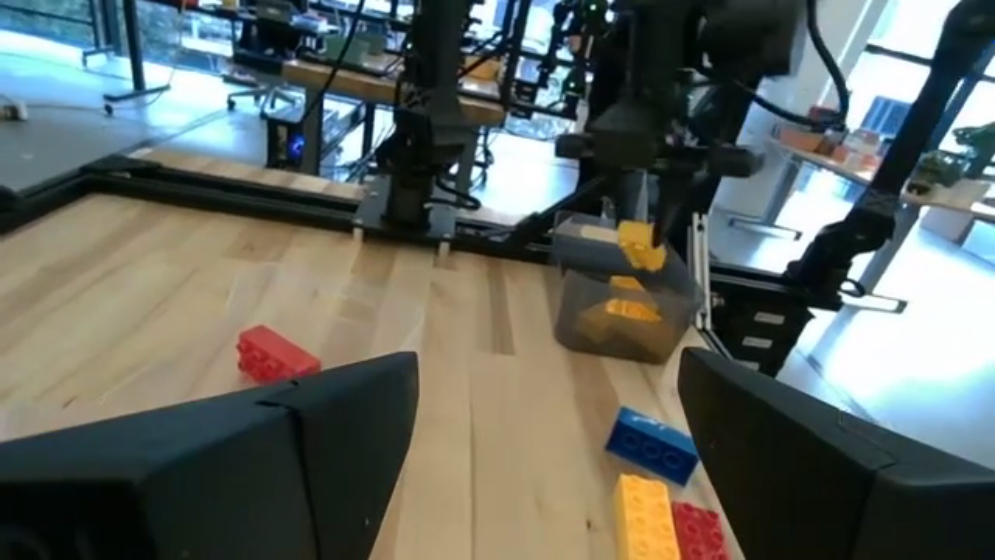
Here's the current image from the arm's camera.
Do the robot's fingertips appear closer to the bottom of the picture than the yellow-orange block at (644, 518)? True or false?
false
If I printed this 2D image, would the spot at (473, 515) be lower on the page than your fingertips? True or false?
true
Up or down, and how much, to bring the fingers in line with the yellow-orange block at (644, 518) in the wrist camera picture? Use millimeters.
188 mm down
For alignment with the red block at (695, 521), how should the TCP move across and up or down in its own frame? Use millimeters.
113 mm to the right / 197 mm down
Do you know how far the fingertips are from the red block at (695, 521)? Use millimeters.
274 mm
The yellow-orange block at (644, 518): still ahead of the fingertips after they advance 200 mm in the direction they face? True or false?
false
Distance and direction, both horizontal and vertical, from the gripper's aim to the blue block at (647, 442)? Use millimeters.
97 mm to the right / 183 mm down
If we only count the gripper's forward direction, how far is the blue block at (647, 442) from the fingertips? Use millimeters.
216 mm
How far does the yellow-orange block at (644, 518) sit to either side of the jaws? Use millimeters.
77 mm to the right
